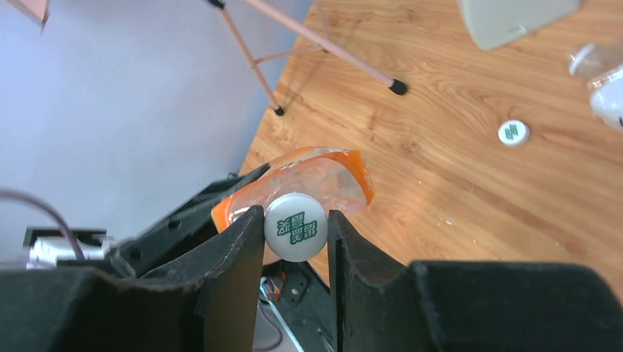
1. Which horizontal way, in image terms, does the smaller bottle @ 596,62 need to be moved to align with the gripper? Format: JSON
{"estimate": "left"}
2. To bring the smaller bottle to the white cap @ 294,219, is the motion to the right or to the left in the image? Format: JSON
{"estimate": "left"}
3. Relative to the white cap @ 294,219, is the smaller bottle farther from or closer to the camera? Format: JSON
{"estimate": "farther"}
